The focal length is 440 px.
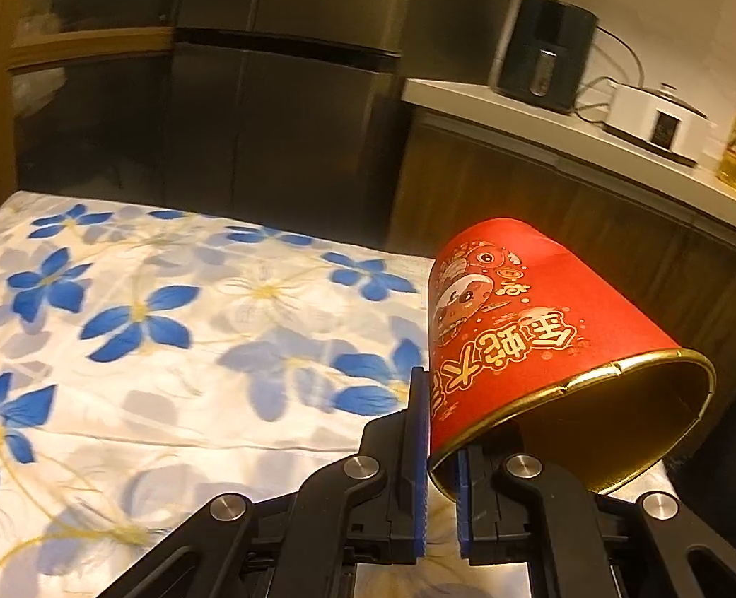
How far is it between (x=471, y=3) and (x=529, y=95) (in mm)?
281

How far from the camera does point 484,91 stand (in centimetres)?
97.2

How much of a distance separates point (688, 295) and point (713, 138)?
635 millimetres

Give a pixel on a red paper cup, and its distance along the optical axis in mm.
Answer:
[529,338], 96 mm

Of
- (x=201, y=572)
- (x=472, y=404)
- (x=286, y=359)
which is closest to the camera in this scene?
(x=201, y=572)

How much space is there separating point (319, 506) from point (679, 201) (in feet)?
2.77

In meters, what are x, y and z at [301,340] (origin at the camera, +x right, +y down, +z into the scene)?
(-0.051, 0.031, 0.330)

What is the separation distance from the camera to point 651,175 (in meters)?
0.65

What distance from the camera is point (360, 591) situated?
181 millimetres

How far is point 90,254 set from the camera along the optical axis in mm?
369

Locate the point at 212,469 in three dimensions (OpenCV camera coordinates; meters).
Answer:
(-0.091, 0.096, 0.225)

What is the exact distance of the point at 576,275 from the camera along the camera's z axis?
0.11 meters

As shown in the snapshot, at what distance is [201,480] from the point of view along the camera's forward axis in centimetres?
21.8

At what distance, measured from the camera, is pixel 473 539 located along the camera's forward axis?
0.209 ft

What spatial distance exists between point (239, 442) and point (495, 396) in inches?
7.90

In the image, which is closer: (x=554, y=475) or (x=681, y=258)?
(x=554, y=475)

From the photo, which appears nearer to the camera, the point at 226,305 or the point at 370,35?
the point at 226,305

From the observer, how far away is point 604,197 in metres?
0.72
